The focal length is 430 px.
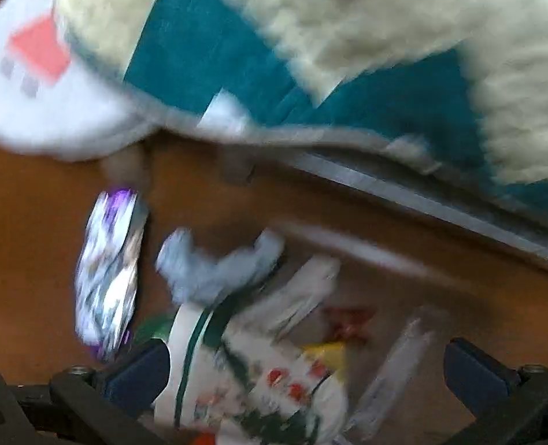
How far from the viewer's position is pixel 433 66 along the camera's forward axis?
0.650 ft

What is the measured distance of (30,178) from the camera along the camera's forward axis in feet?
1.631

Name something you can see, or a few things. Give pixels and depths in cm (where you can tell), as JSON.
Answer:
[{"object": "white printed paper bag", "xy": [254, 374], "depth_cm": 36.1}, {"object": "clear plastic package", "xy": [393, 374]}, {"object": "small red wrapper", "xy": [346, 319], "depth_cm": 45.7}]

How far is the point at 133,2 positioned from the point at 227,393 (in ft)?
1.014

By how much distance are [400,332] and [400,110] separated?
0.949ft

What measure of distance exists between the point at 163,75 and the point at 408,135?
160 mm

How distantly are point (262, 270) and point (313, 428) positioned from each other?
6.37 inches

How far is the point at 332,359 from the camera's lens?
402 mm

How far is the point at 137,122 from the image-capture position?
0.358 meters

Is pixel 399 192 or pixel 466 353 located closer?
pixel 466 353

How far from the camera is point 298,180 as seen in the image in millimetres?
501

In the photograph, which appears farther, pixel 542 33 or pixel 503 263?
pixel 503 263

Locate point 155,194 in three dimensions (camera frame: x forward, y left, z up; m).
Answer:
(0.492, 0.138, 0.033)

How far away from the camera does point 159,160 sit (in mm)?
504

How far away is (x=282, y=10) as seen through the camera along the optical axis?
8.07 inches

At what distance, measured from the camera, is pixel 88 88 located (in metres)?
0.342

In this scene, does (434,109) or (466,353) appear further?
(434,109)

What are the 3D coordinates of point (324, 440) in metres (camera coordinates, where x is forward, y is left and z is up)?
(0.359, -0.044, -0.198)
